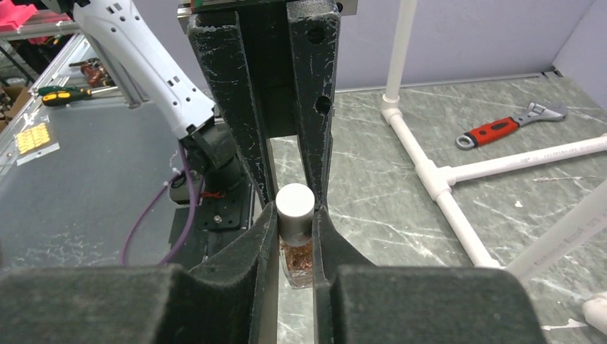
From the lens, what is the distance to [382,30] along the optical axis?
2.174ft

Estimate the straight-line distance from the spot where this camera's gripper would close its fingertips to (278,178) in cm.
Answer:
42.2

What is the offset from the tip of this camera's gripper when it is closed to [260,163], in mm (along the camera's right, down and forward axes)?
(-19, -23, 11)

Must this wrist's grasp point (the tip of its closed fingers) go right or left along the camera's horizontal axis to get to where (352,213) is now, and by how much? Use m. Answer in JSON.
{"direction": "right", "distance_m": 0.077}

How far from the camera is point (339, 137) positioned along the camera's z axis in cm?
62.3

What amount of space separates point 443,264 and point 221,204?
1.170 ft

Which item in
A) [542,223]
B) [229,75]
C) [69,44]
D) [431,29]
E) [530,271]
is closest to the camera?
[229,75]

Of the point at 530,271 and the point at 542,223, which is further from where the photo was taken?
the point at 542,223

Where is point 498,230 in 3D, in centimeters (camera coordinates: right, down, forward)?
(29.1, 9.2, 47.4)

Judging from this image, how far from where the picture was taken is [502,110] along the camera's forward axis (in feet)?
2.110

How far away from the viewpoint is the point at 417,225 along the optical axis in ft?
1.599

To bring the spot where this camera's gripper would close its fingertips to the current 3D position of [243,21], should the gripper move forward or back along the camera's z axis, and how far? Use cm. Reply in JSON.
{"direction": "back", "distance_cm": 2.0}

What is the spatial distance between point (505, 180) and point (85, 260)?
2.303 feet

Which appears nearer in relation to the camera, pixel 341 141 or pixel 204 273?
pixel 204 273

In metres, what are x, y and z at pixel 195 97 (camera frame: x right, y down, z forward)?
(-0.159, -0.102, 0.432)

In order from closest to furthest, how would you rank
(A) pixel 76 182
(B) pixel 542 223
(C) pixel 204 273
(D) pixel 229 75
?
(C) pixel 204 273, (D) pixel 229 75, (B) pixel 542 223, (A) pixel 76 182

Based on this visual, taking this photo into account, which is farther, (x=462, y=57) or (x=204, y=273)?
(x=462, y=57)

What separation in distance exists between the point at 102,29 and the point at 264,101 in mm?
353

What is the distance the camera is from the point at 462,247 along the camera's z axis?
45.9 centimetres

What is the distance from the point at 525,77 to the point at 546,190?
0.344 m

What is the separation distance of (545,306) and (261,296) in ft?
1.562

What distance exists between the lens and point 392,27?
0.660 m

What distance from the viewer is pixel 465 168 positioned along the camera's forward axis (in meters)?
0.518

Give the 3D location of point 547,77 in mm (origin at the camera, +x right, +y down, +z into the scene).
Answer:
(550, -214, 707)

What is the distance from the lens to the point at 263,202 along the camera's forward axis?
0.176 m

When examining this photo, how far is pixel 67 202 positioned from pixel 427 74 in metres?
0.809

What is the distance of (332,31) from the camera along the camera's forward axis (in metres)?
0.127
